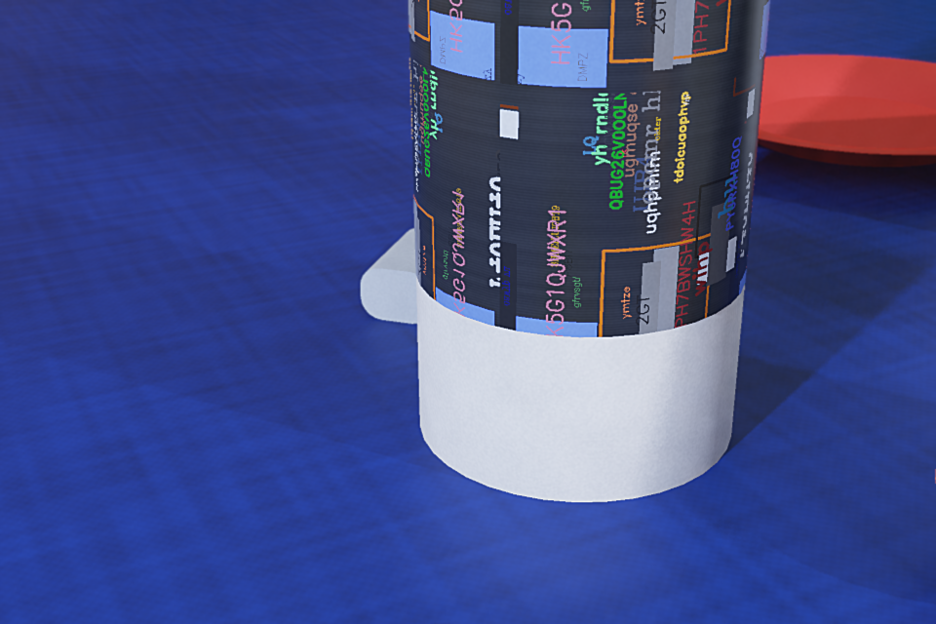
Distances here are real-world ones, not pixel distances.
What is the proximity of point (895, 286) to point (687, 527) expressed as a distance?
15.3cm

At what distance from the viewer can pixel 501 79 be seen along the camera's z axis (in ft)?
0.809

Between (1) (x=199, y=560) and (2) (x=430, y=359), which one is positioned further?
(2) (x=430, y=359)

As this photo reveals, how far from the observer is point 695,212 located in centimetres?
25.9

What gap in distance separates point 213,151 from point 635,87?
0.307 meters

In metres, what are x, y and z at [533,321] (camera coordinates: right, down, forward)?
(0.014, 0.002, 0.264)

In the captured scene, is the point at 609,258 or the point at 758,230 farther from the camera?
the point at 758,230

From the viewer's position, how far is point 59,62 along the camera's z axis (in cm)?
66.0

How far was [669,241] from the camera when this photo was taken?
0.847ft

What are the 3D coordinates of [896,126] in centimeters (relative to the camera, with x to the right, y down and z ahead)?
(17.7, -7.7, 52.8)

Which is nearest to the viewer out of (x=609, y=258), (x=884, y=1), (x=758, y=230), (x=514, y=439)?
(x=609, y=258)

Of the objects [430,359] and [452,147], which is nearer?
[452,147]

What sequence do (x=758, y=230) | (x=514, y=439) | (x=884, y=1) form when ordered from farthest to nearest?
1. (x=884, y=1)
2. (x=758, y=230)
3. (x=514, y=439)

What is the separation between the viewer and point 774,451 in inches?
11.77

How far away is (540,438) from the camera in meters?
0.275

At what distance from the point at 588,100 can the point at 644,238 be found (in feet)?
0.102

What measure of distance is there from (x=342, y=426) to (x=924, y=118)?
1.104 ft

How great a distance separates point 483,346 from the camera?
27.3 centimetres

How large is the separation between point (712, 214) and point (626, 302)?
0.083ft

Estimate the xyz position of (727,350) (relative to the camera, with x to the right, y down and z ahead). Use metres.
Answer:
(0.058, 0.009, 0.284)

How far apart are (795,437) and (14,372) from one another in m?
0.202

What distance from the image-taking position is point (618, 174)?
24.9cm

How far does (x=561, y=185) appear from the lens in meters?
0.251
